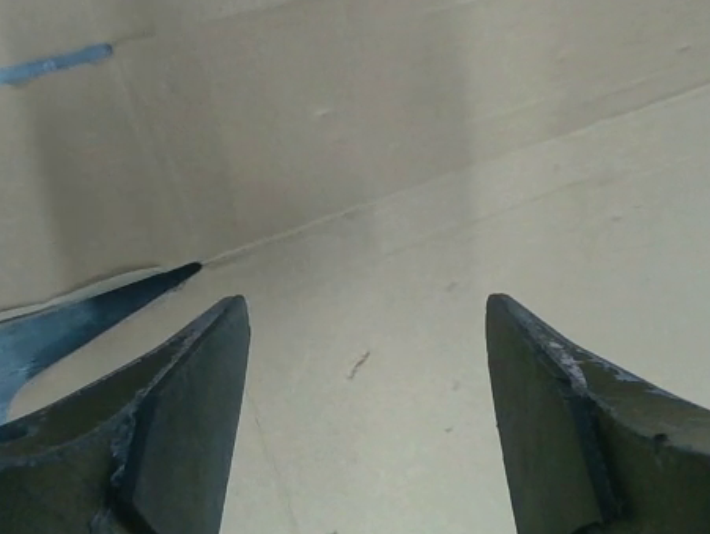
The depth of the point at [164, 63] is 0.153 meters.
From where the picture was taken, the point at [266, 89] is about 0.164 meters away.
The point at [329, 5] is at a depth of 0.164 meters.
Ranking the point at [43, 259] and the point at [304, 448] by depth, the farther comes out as the point at [304, 448].
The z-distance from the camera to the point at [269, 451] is 0.199 meters.
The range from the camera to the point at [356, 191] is 0.183 meters.
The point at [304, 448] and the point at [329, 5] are 0.136 meters apart.
